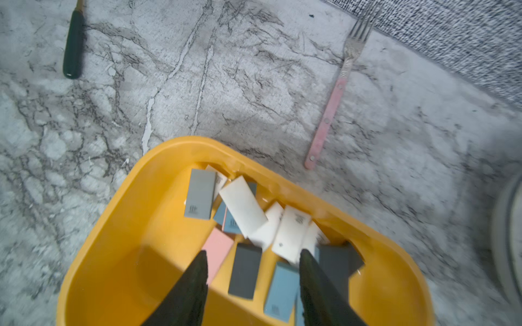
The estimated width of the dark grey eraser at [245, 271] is 2.4 centimeters.
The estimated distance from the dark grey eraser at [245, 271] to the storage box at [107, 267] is 11.4 centimeters.
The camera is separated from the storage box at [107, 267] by 15.0 centimeters.
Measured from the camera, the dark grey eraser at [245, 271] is 17.2 centimeters away.
